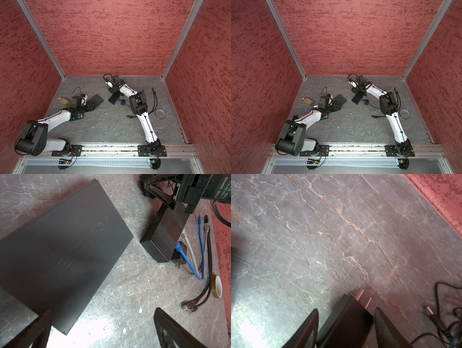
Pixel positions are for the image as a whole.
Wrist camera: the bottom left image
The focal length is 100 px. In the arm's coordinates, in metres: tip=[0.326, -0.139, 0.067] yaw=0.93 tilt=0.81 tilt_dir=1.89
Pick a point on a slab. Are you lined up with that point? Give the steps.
Slab: pixel (52, 252)
Going straight down, the gripper lands at: (87, 305)
Gap right in the image ≈ -0.041 m
Gap up in the image ≈ 0.054 m
Image right, in the arm's axes = (cos(yaw), sin(yaw)) = (cos(0.93), sin(0.93)) = (0.598, 0.802)
Image up, in the arm's axes = (-sin(yaw), cos(yaw)) = (-0.802, 0.598)
Move = gap right × image right + gap up × image up = -0.041 × (0.598, 0.802) + 0.054 × (-0.802, 0.598) = (-0.068, -0.001) m
Goal = tip + move = (0.326, -0.139) + (-0.068, -0.001) = (0.258, -0.140) m
Length of the move = √((-0.068)² + (-0.001)²) = 0.068 m
Lined up (within 0.02 m)? 0.068 ≥ 0.02, so no
